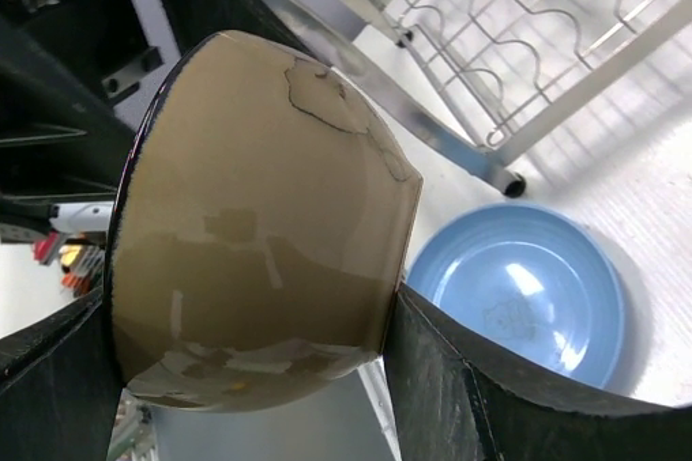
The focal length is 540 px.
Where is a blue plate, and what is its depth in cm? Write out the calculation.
Position in the image: (511, 269)
Endpoints: (440, 231), (625, 330)
Apparent span = √((625 - 440)² + (330 - 231)²) = 210 px
True span ≈ 17.9 cm
Depth = focal length · true span / apparent span = 540 · 17.9 / 210 = 46.0 cm
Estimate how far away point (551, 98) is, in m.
0.498
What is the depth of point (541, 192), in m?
0.482
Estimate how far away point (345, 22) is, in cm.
75.8
